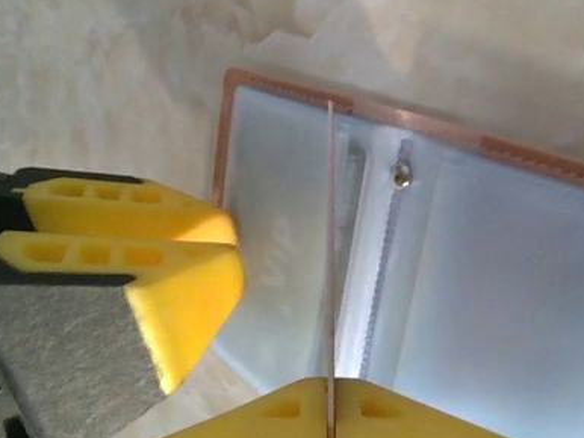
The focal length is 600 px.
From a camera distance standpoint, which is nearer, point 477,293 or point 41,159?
point 477,293

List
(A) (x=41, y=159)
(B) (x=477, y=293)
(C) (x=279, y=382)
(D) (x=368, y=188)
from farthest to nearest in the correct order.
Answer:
(A) (x=41, y=159)
(C) (x=279, y=382)
(D) (x=368, y=188)
(B) (x=477, y=293)

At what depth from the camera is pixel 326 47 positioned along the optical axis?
17.4 cm

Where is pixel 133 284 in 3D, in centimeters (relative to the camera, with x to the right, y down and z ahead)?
(-3.8, 1.6, 14.7)

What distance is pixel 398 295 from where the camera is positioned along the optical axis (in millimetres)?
151

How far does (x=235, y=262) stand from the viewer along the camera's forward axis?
0.173 metres

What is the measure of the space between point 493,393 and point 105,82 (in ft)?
0.789

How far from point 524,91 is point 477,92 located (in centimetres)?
1.2

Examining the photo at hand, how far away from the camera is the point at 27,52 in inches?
15.22

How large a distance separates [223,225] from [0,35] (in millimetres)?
331

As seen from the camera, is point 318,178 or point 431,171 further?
point 318,178

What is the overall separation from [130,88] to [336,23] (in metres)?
0.138

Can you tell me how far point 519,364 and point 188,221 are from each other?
10.6 cm

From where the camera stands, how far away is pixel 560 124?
0.121 meters

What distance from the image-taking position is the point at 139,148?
275 mm

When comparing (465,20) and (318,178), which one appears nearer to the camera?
(465,20)

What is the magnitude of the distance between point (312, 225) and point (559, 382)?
3.33 inches

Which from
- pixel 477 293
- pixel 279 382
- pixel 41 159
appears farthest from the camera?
pixel 41 159

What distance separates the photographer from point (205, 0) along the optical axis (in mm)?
221

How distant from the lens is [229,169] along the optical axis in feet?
0.721

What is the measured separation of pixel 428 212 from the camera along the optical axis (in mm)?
142

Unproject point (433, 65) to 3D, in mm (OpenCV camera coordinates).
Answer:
(35, -38, 145)

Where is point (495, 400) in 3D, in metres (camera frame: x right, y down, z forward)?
(0.046, 0.041, 0.134)
